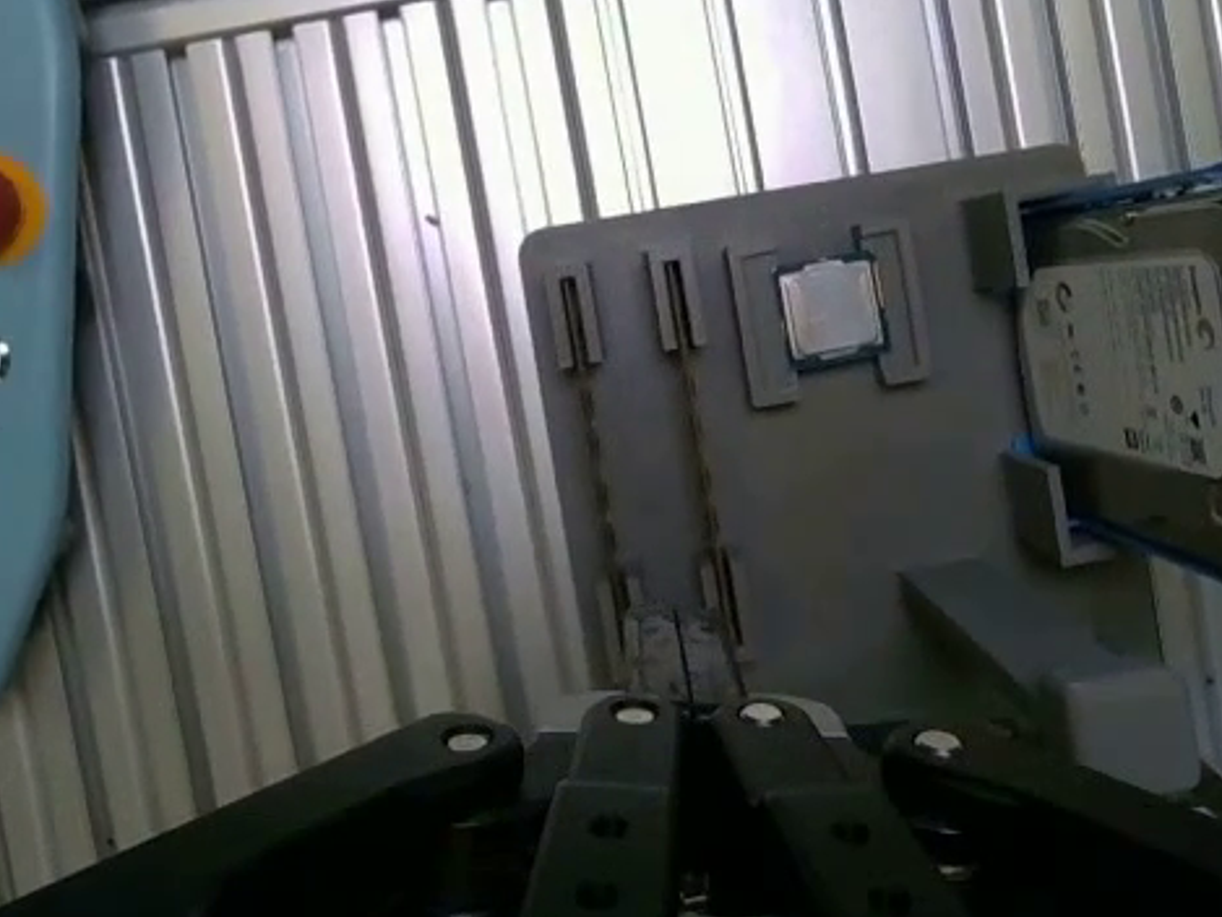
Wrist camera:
(1) 8 cm of clearance, enough for the processor chip at column 832, row 295?
[A] Yes
[B] No
Solution: A
(2) Of the processor chip at column 832, row 295 and the hard drive at column 1212, row 379, which one is farther from the camera?
[A] the processor chip
[B] the hard drive
Solution: A
